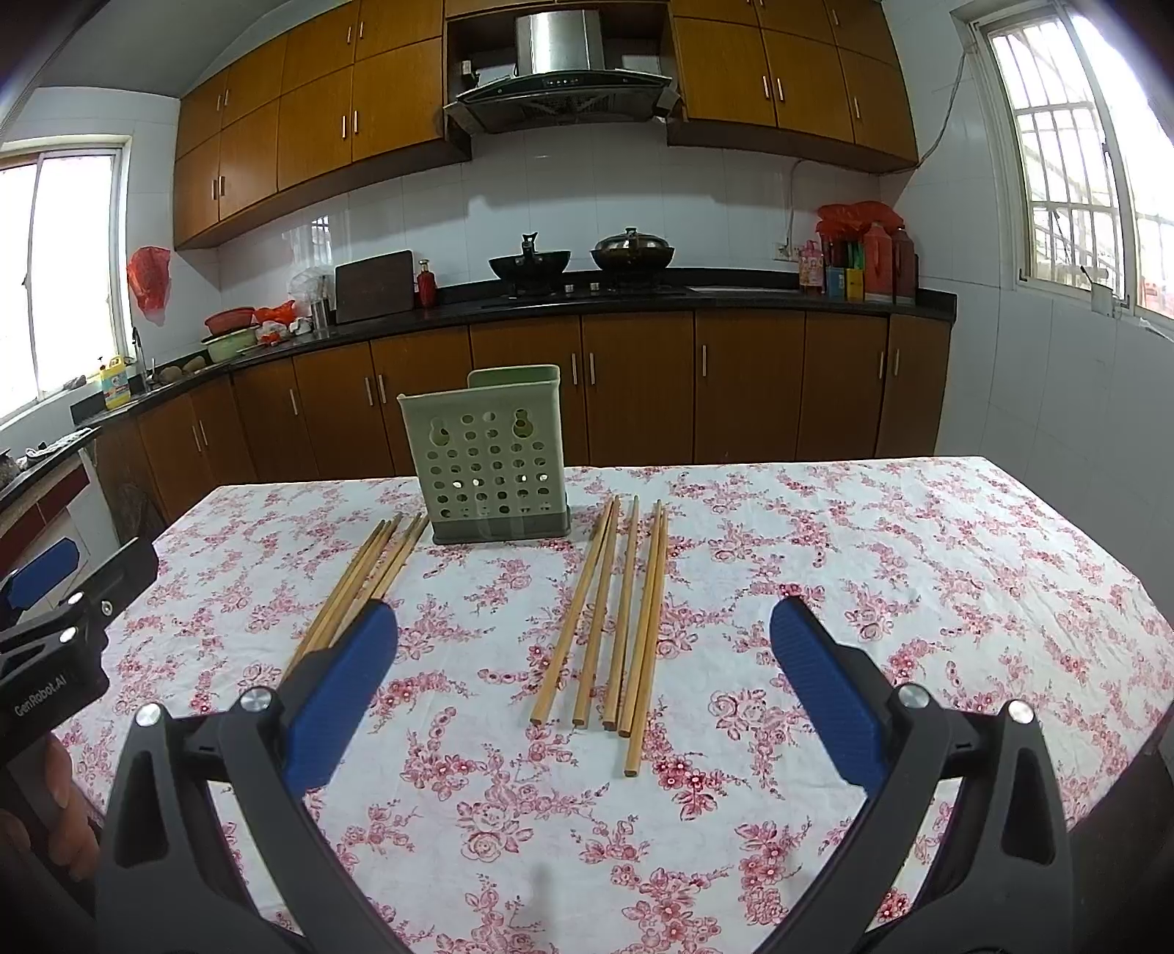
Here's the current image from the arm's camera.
Compare the depth of the stick @ (544, 700) and the chopstick @ (613, 518). Which is farther?
the chopstick
i wonder if the basket is wider than 6.7 cm
yep
I want to know how far the chopstick @ (613, 518) is from the stick @ (544, 700). Give it in centimetres. No need to be exact.
approximately 21 cm
